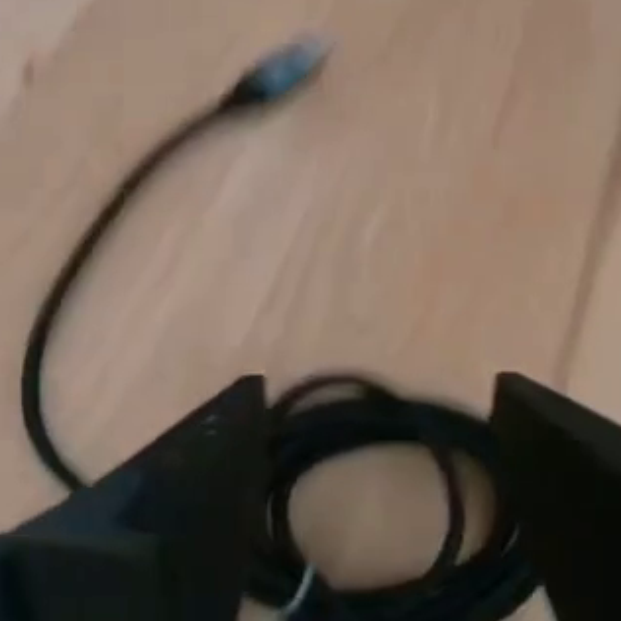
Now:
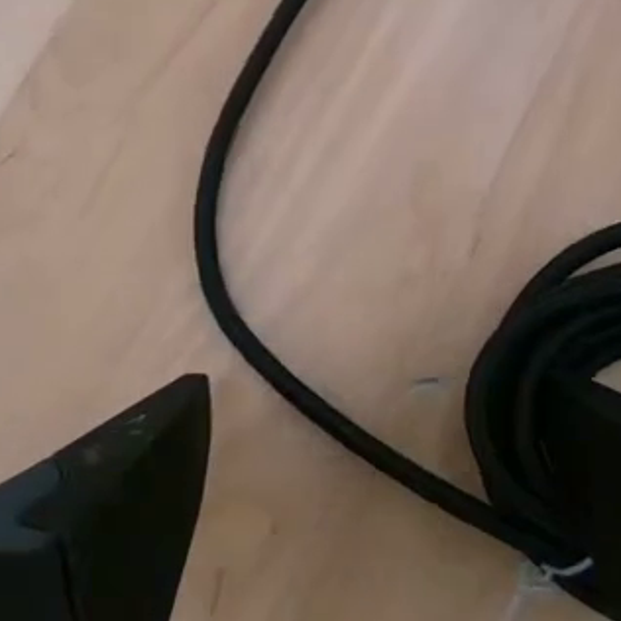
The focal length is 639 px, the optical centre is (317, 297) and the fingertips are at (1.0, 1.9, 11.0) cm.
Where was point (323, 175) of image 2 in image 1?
[124, 341]
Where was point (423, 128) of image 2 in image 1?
[197, 308]
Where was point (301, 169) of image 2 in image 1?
[108, 337]
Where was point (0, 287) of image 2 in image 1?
out of view
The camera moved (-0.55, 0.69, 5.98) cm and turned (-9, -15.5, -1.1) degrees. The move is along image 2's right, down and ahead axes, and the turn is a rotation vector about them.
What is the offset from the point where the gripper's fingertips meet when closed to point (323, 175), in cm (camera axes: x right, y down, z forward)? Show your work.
In image 1: (124, 341)
Lens distortion: small
Corrected for the turn = (124, 341) rotated by (9, 15.5, 1.1) degrees = (303, 238)
Disparity in y = 238 - 175 = 63 px
Pixels from centre = 238 - 297 = -59 px
Depth = (focal length * move down - pixels from centre * move ahead) / disparity = (639 * 0.69 - (-59) * 5.98) / 63 = (440.91 - (-352.82)) / 63 = 793.73 / 63 = 12.6 cm
Right of the camera = (x - centre x) * depth / focal length = (323 - 317) * 12.6 / 639 = 0.1 cm
Down from the camera = (y - centre y) * depth / focal length = (175 - 297) * 12.6 / 639 = -2.4 cm
From the fingertips = (right, down, depth) - fingertips = (0.1, -2.4, 12.6) - (1.0, 1.9, 11.0) = (-0.9, -4.3, 1.6) cm
Would closing now pinch that exact spot? no
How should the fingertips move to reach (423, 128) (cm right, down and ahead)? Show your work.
In image 1: (197, 308)
Lens distortion: small
Corrected for the turn = (197, 308) rotated by (9, 15.5, 1.1) degrees = (372, 206)
Disparity in y = 206 - 128 = 78 px
Pixels from centre = 206 - 297 = -91 px
Depth = (focal length * move down - pixels from centre * move ahead) / disparity = (639 * 0.69 - (-91) * 5.98) / 78 = (440.91 - (-544.18)) / 78 = 985.09 / 78 = 12.6 cm
Right of the camera = (x - centre x) * depth / focal length = (423 - 317) * 12.6 / 639 = 2.1 cm
Down from the camera = (y - centre y) * depth / focal length = (128 - 297) * 12.6 / 639 = -3.3 cm
From the fingertips = (right, down, depth) - fingertips = (2.1, -3.3, 12.6) - (1.0, 1.9, 11.0) = (1.1, -5.2, 1.6) cm
Would closing now pinch that exact spot? no
